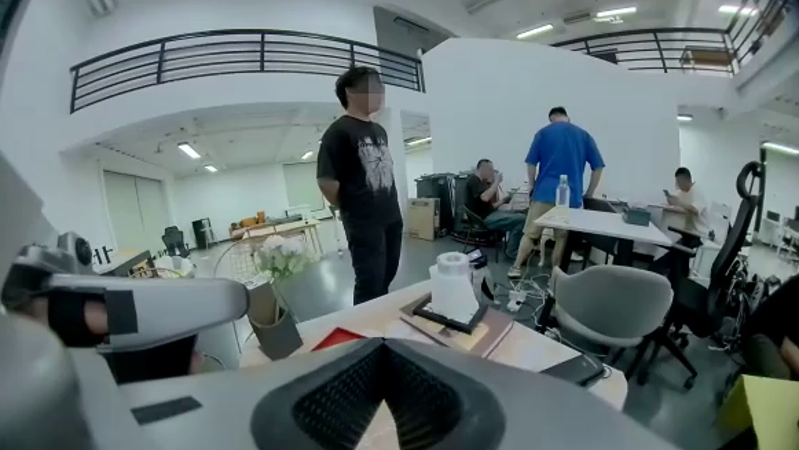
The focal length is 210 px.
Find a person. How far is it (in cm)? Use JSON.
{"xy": [363, 198], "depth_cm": 101.2}
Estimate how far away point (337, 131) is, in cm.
93.3
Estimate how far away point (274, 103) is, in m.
2.39
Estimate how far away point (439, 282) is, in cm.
44.1
